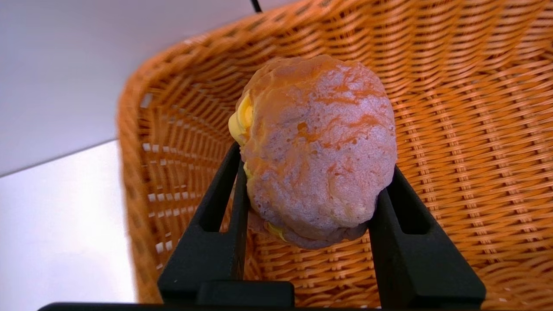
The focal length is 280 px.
Question: Need depth of the spot at pixel [341, 157] from the camera. I need it in millimetres.
Answer: approx. 86 mm

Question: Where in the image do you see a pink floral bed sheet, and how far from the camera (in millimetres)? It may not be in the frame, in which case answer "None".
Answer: None

Question: What depth does the camera see the spot at pixel [382, 238] at in millimetres?
Answer: approx. 89 mm

